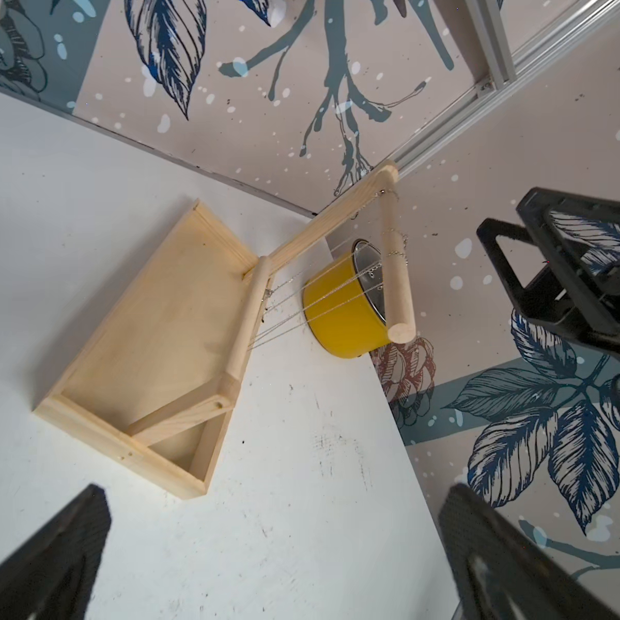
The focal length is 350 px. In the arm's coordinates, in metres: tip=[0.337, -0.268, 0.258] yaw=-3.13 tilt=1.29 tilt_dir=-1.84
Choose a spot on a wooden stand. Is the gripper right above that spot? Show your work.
Wooden stand: pixel (143, 397)
Where the gripper would land: (17, 570)
Error right in the image: about 0.053 m
Error up in the image: about 0.130 m
Image right, in the arm's axes = (cos(yaw), sin(yaw)) = (cos(-3.13), sin(-3.13)) = (-1.000, -0.012)
Image up, in the arm's axes = (-sin(yaw), cos(yaw)) = (0.012, -1.000)
Move = error right * image right + error up * image up = 0.053 * (-1.000, -0.012) + 0.130 * (0.012, -1.000) = (-0.051, -0.131) m
Goal = tip + move = (0.337, -0.268) + (-0.051, -0.131) = (0.286, -0.399) m
Length of the move = sqrt((-0.051)^2 + (-0.131)^2) = 0.141 m
Lined up (within 0.02 m)? 0.141 >= 0.02, so no
